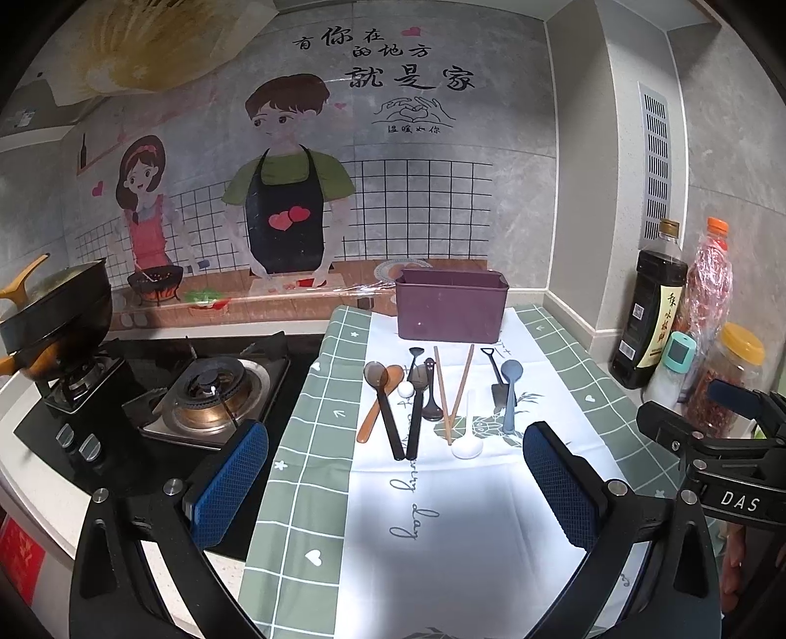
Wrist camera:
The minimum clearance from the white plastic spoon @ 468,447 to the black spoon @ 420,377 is 37 millimeters.
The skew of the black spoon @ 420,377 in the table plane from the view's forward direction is 11 degrees.
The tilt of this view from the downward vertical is 64 degrees.
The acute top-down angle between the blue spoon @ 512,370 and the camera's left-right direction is 74 degrees.
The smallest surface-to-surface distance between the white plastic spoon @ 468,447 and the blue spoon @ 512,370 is 31 millimeters.
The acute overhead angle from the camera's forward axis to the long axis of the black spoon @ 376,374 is 16 degrees.
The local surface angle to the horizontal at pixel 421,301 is 86 degrees.
